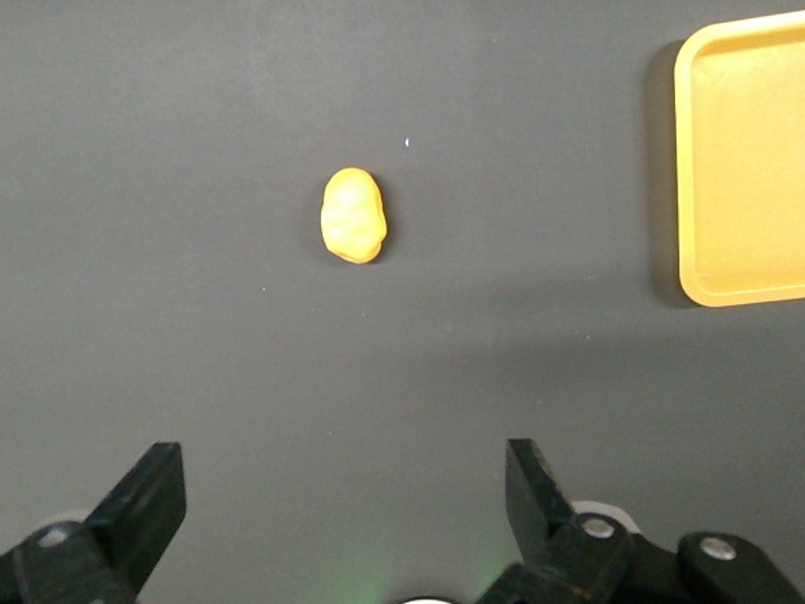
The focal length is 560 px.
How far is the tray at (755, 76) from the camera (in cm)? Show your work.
True size ≈ 26.0 cm
Edges: (754, 19), (754, 302)
Size in the image = 302 - 19 = 283 px
Depth = focal length × true size / size in the image = 560 × 26.0 / 283 = 51.4 cm
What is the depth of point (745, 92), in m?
0.520
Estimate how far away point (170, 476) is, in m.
0.143
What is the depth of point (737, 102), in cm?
52.2
